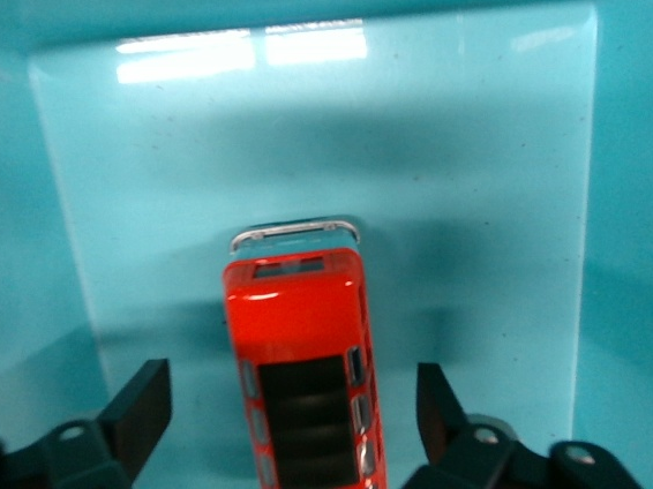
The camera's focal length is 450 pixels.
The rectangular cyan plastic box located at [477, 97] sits 12.5 cm from the gripper's fingertips.
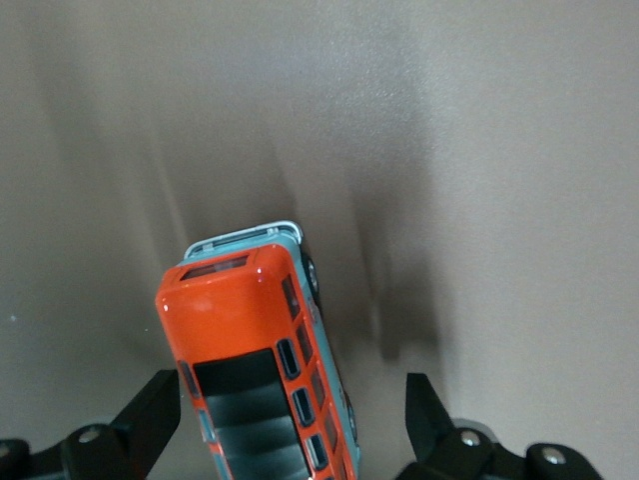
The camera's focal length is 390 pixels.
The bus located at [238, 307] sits 6.2 cm from the gripper's fingertips.
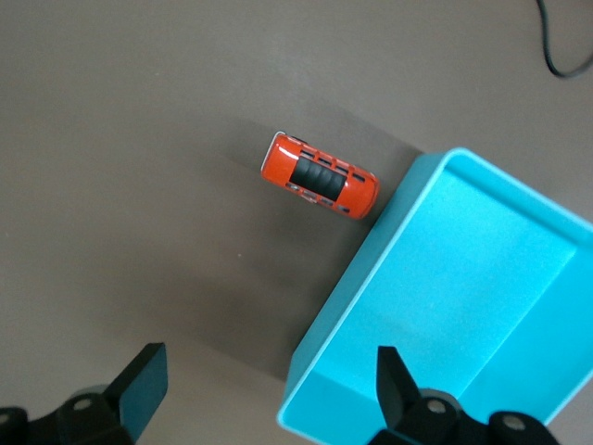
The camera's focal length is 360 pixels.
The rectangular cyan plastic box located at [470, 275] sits 32.8 cm from the gripper's fingertips.
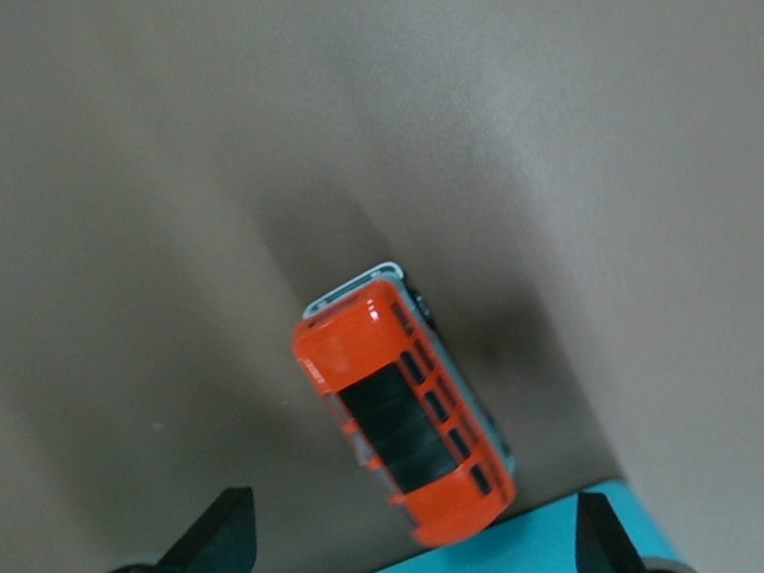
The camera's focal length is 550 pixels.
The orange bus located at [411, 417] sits 5.2 cm from the gripper's fingertips.
